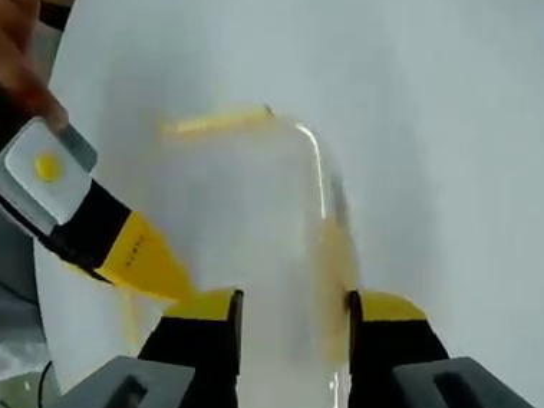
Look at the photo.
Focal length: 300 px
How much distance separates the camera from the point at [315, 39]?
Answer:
8.4 in
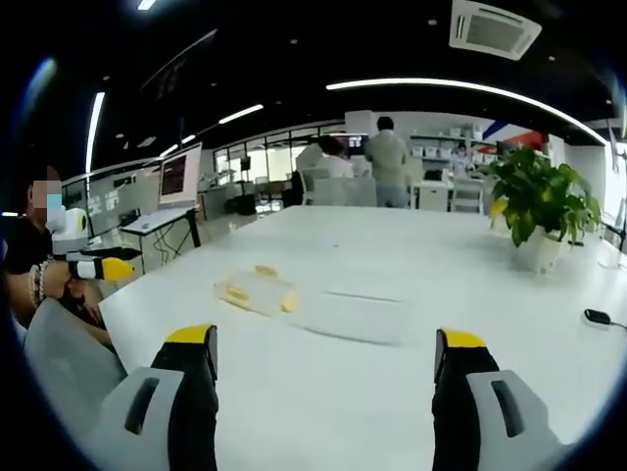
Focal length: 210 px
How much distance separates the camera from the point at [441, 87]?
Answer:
127.2 in
